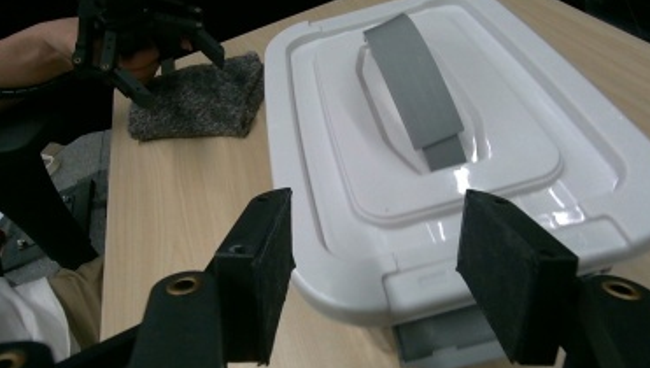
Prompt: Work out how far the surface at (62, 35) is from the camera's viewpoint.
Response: 414 mm.

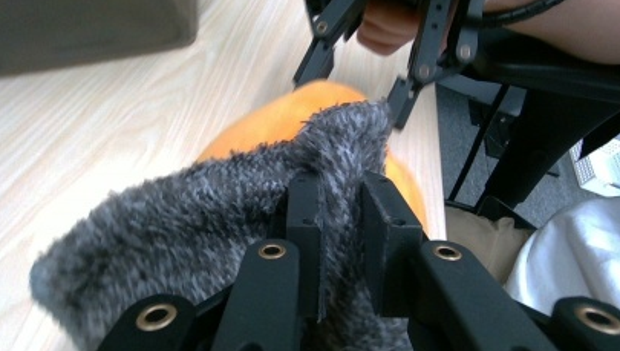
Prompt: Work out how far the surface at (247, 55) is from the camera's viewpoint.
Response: 329 mm.

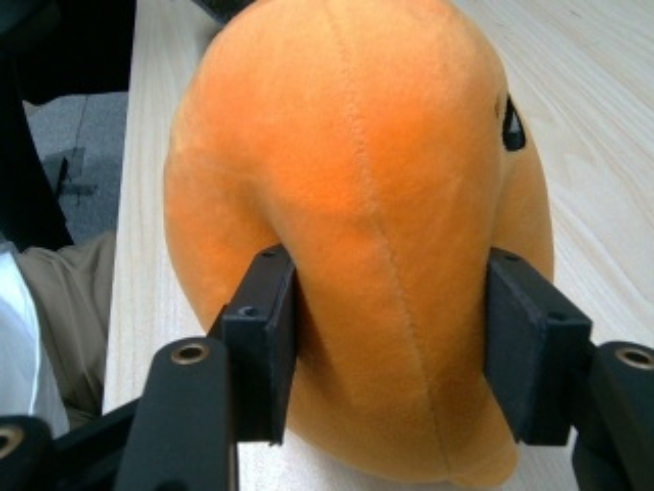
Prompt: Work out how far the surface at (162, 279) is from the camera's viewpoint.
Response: 221 mm.

